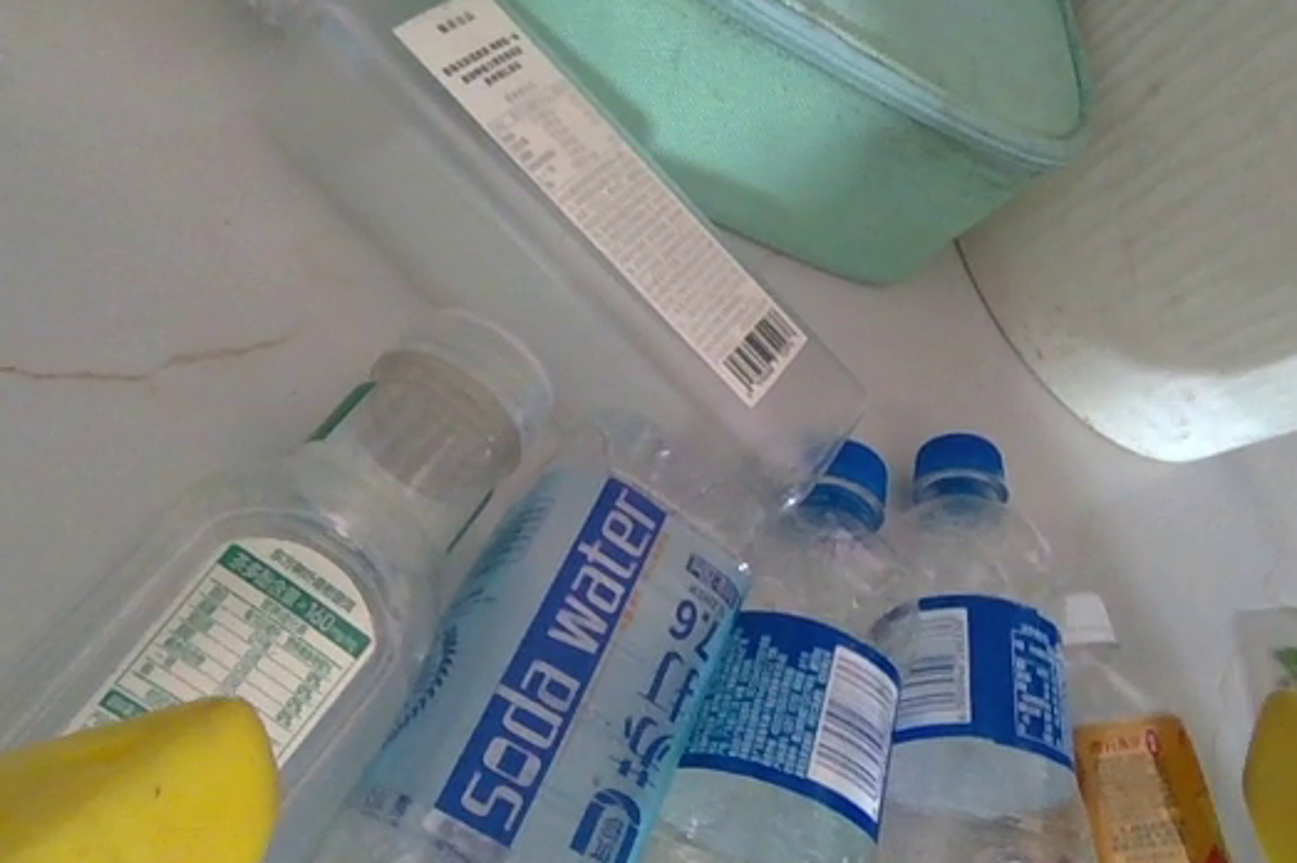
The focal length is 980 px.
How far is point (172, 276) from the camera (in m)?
0.234
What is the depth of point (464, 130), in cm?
23.2
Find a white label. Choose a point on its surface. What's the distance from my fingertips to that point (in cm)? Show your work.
Where the fingertips would meet: at (756, 745), depth ≈ 9.4 cm
White label: at (509, 88), depth ≈ 24.1 cm
Ahead = object depth − fingertip depth = 24.1 − 9.4 = 14.7 cm
Right of the fingertips ≈ -5.9 cm
Down from the fingertips ≈ -10.8 cm
Straight-line distance = √(ahead² + right² + down²) = √(14.7² + (-5.9)² + (-10.8)²) = 19.2 cm
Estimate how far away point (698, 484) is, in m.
0.230
